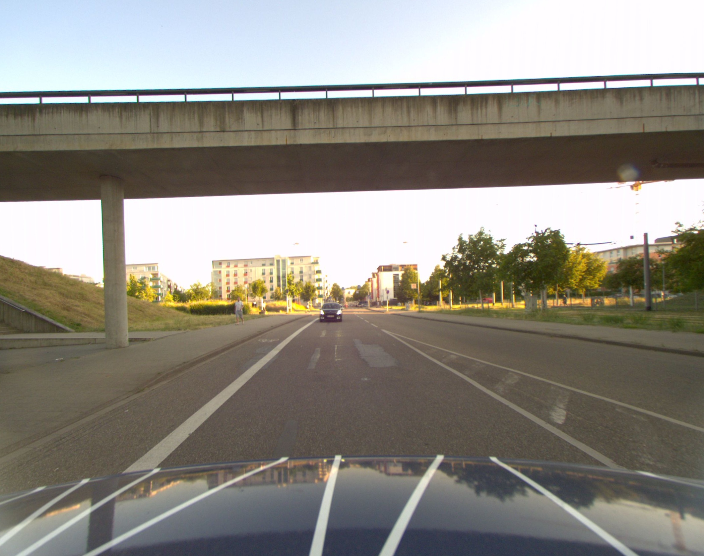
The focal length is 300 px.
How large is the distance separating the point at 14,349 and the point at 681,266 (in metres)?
40.3

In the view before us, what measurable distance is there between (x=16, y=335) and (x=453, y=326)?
22151 millimetres

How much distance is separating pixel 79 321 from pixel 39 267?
10.8m

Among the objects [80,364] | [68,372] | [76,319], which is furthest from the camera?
[76,319]

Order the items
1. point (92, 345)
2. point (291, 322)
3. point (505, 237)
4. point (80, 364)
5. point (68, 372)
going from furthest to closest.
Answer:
point (505, 237) > point (291, 322) > point (92, 345) > point (80, 364) > point (68, 372)

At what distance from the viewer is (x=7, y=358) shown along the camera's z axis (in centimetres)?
881

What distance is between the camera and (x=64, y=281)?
2155 centimetres

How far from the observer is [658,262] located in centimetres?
2940

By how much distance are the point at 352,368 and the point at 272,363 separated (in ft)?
7.45

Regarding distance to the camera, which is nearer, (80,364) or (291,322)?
(80,364)

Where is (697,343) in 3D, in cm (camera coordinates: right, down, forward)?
(1070, 209, 972)

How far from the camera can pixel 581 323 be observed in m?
16.3

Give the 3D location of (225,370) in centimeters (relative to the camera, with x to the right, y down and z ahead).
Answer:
(-309, 227, 707)

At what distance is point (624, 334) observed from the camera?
12184 mm

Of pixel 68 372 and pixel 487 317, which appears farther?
pixel 487 317

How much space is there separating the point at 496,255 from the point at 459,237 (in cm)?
441

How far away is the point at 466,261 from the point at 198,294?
59.6m

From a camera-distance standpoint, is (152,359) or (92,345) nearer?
(152,359)

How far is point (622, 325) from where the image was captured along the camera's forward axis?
49.0ft

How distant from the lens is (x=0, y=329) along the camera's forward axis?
13.0 meters

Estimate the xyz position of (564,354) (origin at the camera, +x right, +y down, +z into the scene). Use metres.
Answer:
(6.27, 2.28, 9.04)

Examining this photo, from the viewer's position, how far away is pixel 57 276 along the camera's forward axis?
850 inches

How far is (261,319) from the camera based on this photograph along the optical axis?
82.3ft
